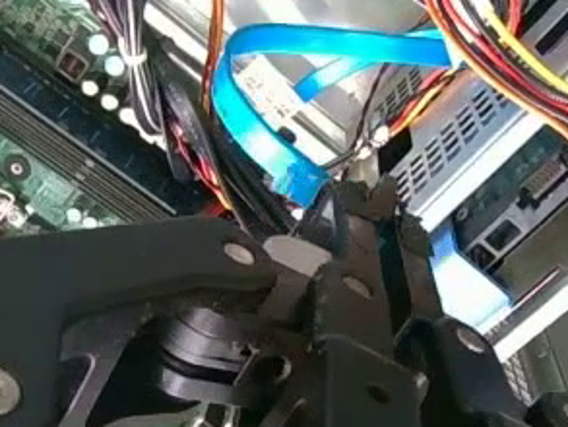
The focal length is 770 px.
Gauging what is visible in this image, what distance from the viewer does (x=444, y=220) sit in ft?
0.641

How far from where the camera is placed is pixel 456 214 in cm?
19.7

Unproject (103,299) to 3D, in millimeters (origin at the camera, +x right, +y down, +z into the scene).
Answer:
(-21, 10, 89)

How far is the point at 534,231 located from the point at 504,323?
0.090 ft

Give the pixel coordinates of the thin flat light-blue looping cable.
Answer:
(301, 43)

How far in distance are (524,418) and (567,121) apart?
8.1 cm

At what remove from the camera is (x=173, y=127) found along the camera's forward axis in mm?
271

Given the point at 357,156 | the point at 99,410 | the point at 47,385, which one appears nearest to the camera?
the point at 47,385

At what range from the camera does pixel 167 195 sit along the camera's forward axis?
31.3cm

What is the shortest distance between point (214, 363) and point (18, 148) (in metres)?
0.258

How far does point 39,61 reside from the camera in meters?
0.320

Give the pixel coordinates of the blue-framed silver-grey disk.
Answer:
[483,142]

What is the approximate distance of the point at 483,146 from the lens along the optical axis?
0.189m

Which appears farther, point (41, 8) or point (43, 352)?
point (41, 8)

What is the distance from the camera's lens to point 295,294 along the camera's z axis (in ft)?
0.387

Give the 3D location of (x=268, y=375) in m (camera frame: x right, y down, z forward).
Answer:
(-0.002, 0.023, 0.109)

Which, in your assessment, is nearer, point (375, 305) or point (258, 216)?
point (375, 305)

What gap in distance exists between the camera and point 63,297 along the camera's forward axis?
86 mm
